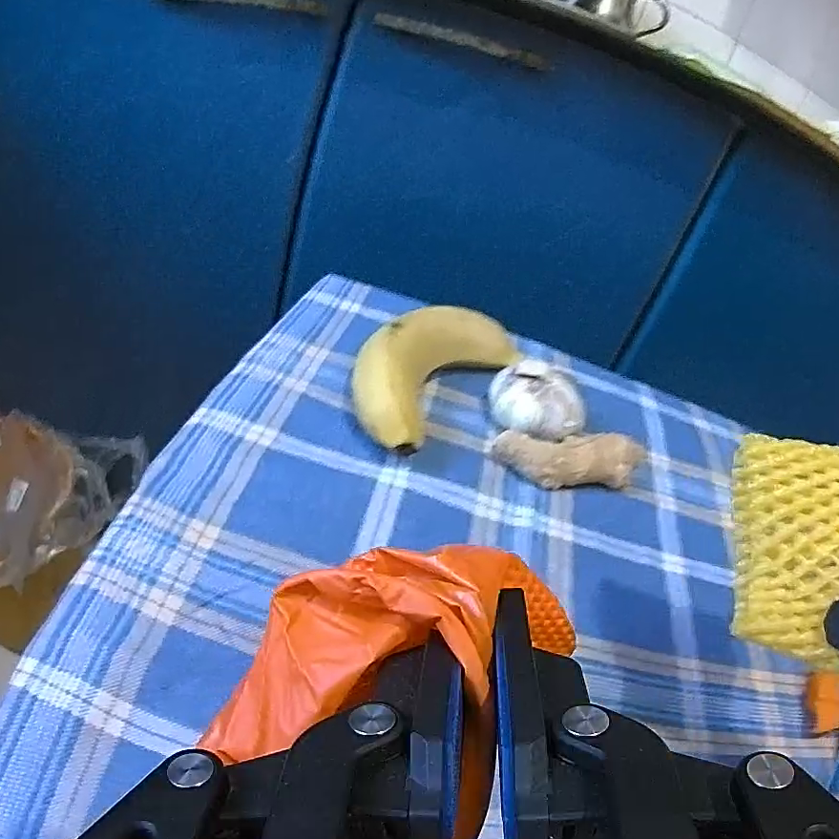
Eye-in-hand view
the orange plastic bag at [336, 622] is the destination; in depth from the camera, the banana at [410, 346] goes closer
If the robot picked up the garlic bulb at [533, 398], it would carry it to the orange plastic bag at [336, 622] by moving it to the left in the frame.
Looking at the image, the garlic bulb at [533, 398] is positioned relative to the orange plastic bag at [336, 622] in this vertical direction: up.
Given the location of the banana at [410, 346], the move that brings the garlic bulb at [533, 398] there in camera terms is 7 centimeters left, 3 centimeters up and 1 centimeter back.
